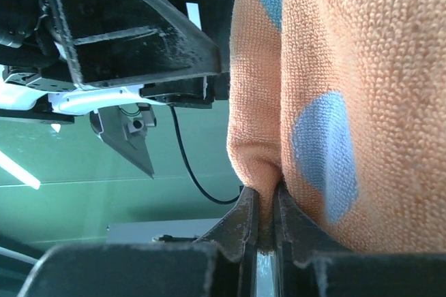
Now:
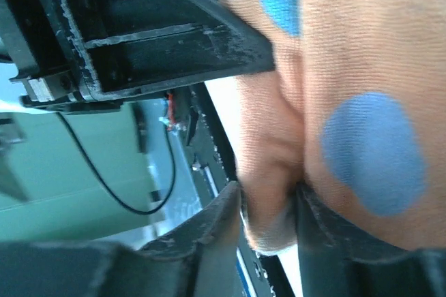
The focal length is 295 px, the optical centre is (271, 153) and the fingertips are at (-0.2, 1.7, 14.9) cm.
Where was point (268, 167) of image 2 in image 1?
[254, 164]
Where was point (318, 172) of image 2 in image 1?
[291, 172]
